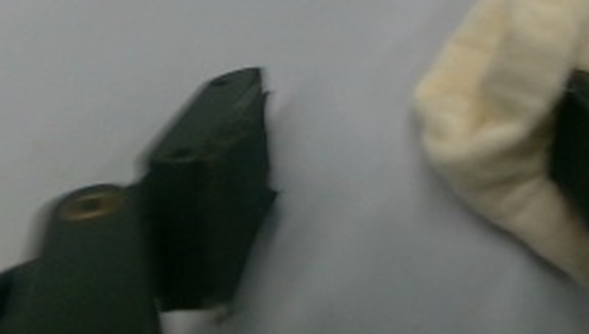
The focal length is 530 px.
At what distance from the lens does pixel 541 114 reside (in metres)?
0.087

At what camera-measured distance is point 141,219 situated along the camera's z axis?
73mm

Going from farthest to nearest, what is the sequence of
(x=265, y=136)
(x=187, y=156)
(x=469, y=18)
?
(x=469, y=18)
(x=265, y=136)
(x=187, y=156)

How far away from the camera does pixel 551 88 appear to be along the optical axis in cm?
8.6

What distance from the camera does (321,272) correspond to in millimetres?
106

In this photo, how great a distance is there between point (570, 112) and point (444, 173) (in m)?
0.025

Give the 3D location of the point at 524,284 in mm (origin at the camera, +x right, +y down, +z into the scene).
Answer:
(46, 24, 101)

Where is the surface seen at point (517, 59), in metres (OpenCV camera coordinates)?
(0.040, -0.019, 0.089)

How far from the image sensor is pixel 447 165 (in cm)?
9.1

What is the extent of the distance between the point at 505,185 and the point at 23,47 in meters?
0.108

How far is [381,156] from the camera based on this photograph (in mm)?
112

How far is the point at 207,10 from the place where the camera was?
0.410 ft

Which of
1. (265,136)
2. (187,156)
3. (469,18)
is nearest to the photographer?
(187,156)

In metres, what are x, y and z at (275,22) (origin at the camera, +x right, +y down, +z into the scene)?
(-0.004, -0.034, 0.123)

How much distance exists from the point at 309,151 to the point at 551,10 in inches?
2.29

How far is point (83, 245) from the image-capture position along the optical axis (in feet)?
0.225

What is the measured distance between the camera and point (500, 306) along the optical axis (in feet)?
0.331

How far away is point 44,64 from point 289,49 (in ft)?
0.176

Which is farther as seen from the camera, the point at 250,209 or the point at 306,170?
the point at 306,170

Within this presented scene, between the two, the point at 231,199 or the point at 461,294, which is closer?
the point at 231,199

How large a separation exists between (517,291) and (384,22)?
2.63 inches

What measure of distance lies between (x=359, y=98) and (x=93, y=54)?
6.0 centimetres

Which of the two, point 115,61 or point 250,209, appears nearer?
point 250,209
